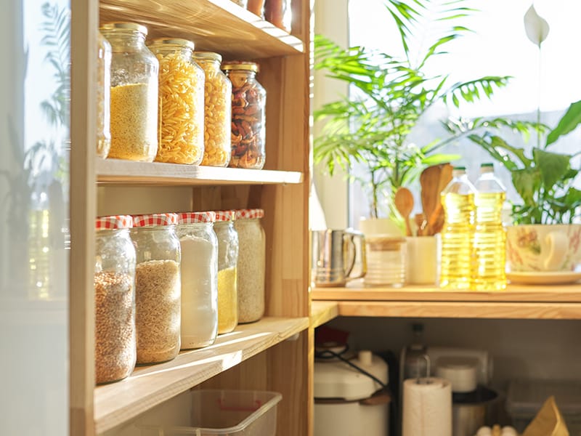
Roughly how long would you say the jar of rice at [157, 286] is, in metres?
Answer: 0.22
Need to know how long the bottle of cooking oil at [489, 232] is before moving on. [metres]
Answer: 0.28
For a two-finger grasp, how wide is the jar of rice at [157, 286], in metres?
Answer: 0.07
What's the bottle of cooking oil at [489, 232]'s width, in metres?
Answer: 0.07
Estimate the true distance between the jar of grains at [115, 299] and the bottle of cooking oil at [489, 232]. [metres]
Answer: 1.14
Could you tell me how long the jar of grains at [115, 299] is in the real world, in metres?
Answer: 0.23
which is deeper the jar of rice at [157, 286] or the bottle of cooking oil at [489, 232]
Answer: bottle of cooking oil
